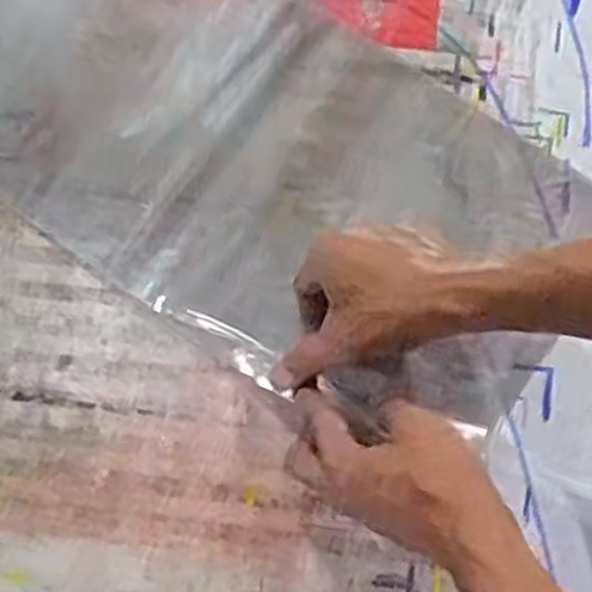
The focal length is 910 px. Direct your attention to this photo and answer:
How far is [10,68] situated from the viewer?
2.171ft

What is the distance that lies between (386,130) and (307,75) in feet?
0.225

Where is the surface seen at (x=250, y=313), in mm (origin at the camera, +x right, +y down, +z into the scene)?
(-30, 12, 612)

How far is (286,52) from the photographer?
644mm

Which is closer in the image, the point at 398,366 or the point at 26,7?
the point at 398,366

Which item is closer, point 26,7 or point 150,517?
point 150,517

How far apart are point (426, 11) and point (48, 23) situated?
27.4cm

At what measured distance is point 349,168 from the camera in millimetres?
634

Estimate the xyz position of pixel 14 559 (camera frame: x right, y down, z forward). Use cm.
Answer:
(-18.1, 17.0, 60.1)

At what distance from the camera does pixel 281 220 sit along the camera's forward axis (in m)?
0.629

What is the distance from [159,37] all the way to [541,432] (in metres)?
0.385

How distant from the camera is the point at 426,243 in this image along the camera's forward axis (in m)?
0.539

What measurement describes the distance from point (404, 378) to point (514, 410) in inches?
2.99

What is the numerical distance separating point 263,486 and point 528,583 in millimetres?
207

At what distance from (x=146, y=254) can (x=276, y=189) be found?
0.100 meters

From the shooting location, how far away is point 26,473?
609mm

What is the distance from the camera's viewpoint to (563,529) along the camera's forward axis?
0.577 metres

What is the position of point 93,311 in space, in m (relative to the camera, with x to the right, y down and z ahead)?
(-0.137, 0.010, 0.626)

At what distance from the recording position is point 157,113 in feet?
2.131

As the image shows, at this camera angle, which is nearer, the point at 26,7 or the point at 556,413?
the point at 556,413

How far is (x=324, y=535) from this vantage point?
0.588 metres
